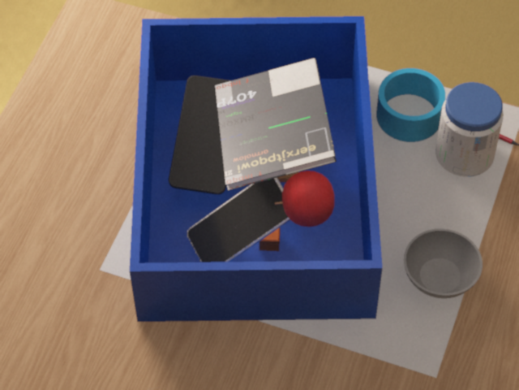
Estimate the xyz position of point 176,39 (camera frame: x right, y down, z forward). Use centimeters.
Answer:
(-11.3, -21.2, 187.8)

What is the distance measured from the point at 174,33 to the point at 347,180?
30.7cm

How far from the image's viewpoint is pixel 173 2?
329.9cm

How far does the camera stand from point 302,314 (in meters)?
1.718

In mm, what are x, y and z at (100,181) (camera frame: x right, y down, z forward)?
(-213, -18, 1854)

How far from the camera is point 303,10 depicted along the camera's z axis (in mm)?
3280

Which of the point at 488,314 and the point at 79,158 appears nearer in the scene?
the point at 488,314

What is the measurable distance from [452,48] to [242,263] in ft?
5.564

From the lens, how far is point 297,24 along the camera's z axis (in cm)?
185.7

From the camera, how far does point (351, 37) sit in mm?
1880

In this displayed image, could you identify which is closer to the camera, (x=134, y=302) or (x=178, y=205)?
(x=134, y=302)

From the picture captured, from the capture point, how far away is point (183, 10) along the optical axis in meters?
3.282

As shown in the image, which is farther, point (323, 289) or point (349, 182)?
point (349, 182)

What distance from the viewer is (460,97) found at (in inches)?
70.40

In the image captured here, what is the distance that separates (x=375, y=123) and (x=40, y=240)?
0.485 meters

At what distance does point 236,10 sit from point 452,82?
545mm

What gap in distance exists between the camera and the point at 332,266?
5.358 feet
